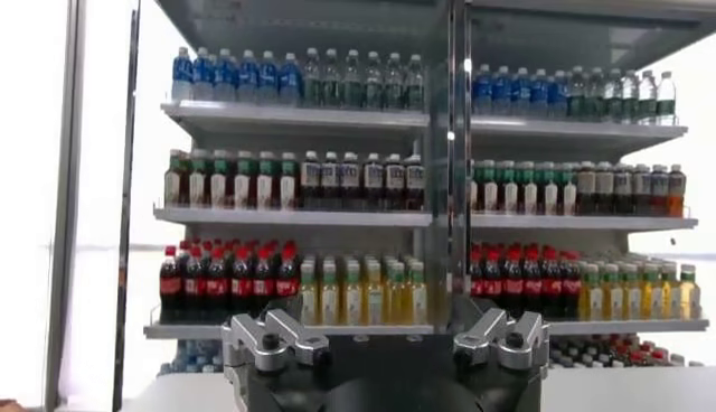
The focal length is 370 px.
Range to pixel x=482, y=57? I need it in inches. About 58.4 in
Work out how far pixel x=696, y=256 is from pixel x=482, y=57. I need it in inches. About 55.5 in
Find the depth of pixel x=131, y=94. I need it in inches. About 42.0 in
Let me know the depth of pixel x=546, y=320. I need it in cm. About 123.3 cm
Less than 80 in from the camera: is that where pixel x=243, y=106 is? Yes
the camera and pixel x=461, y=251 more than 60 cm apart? Yes
